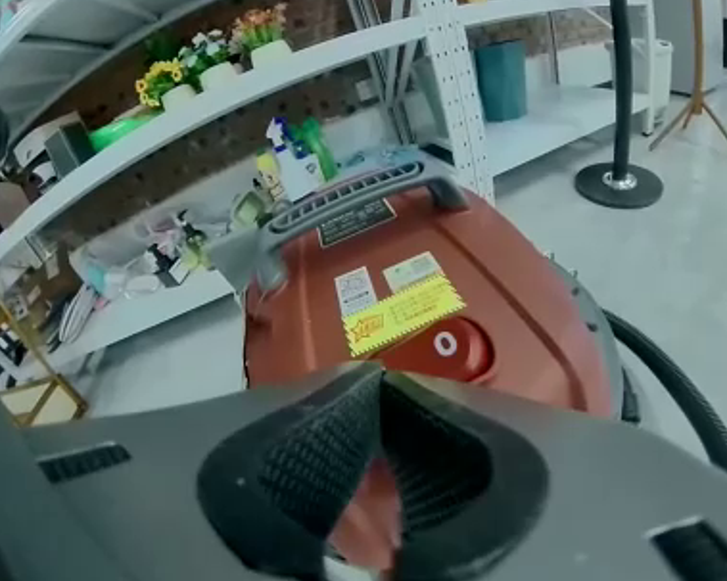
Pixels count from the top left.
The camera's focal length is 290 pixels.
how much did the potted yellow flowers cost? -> can't tell from the photo
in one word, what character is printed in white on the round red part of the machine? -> o
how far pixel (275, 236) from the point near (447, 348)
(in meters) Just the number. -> 0.114
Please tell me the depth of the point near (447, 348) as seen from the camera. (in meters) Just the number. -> 0.129
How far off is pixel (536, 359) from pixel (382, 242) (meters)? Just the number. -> 0.118
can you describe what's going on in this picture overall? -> a gripper with dark textured fingers is pointed at a red machine with a grey handle on top. behind it are white metal shelves holding potted flowers, bottles and other odds and ends against a brick wall. off to the right there's a pale floor with a black post on a round base.
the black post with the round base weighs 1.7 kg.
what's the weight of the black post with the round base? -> 1.7 kg
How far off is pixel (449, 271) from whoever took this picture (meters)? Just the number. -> 0.156
